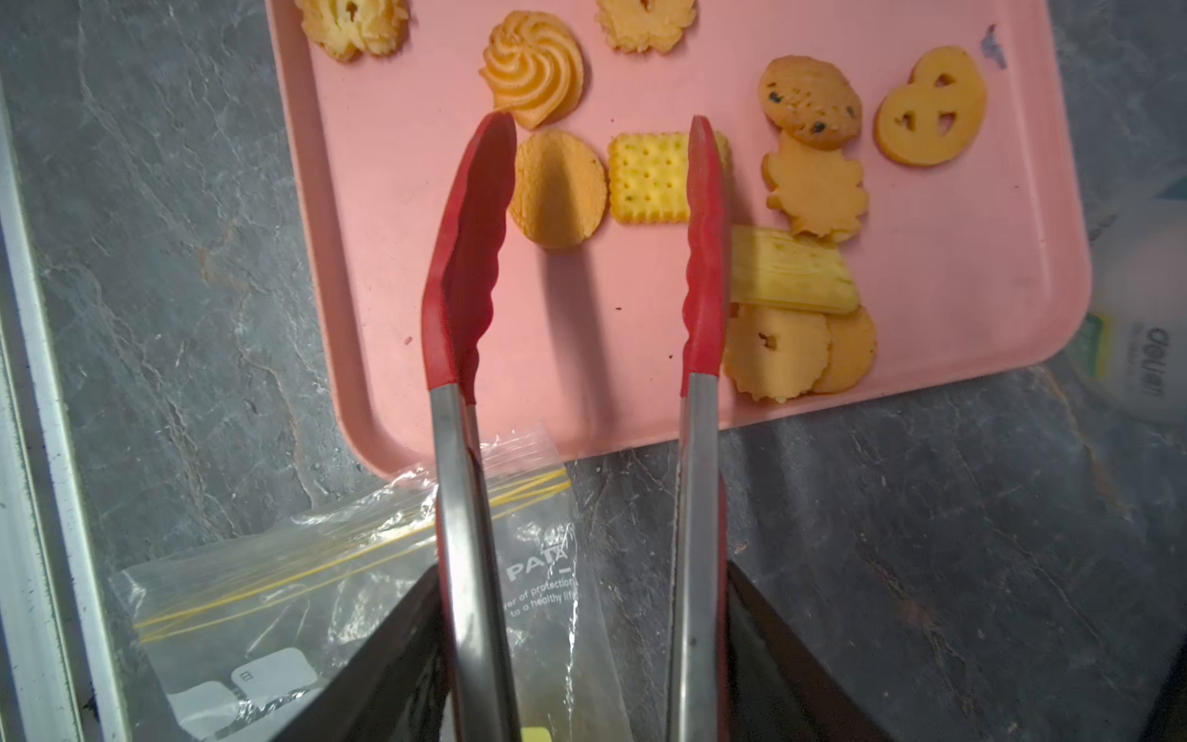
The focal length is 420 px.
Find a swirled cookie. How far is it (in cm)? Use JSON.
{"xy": [533, 73], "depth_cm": 16.0}
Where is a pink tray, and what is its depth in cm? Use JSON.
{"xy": [966, 256], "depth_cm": 17.8}
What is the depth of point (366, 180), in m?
0.170
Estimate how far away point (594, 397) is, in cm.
17.2
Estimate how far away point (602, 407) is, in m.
0.172
